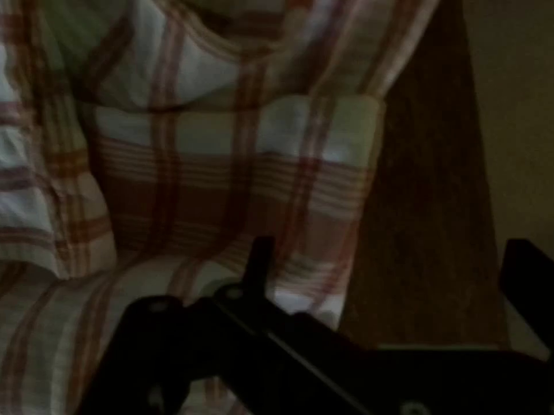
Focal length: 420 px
1. How far off is pixel column 277, row 184 from whoever took this picture?
[A] 0.093 m
[B] 0.172 m
B
2. How far off is pixel column 446, row 56 from whoever took this picture?
[A] 0.174 m
[B] 0.105 m
A
3. How far off is pixel column 404, row 207 from whoever took this picture?
[A] 0.193 m
[B] 0.117 m
A
4. How far off is pixel column 295, row 294 from whoever took this picture?
[A] 0.181 m
[B] 0.050 m
[C] 0.342 m
[D] 0.095 m
A
5. How far off is pixel column 243, row 178 from whoever took this picture?
[A] 0.178 m
[B] 0.034 m
[C] 0.102 m
[D] 0.059 m
A
6. How far off is pixel column 43, row 163 from whoever took this picture?
[A] 0.153 m
[B] 0.081 m
A
7. Say the depth of pixel column 313, row 242.
[A] 0.347 m
[B] 0.173 m
B
